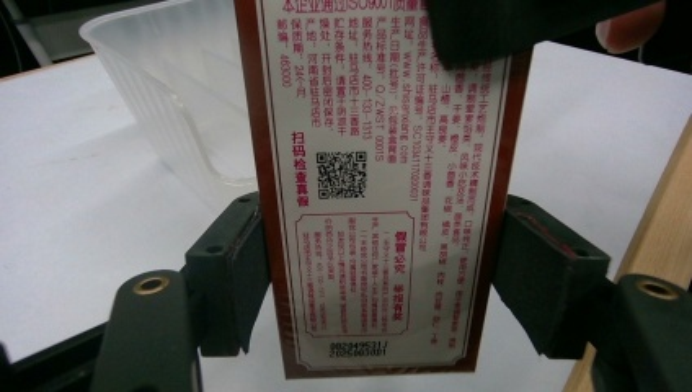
For this photo, is point (x=108, y=67) or point (x=385, y=301) closer to the camera?
Point (x=385, y=301).
In this image, which is closer: point (x=25, y=118) or point (x=25, y=198)?
Point (x=25, y=198).
What's the distance from my viewpoint to point (x=4, y=273), in meters?
0.193 metres.
Can you tell how far point (x=155, y=147) is from the camera, in meters?
0.244 metres.
For this image, determine the depth of point (x=98, y=133). Use meters.
0.286 metres.
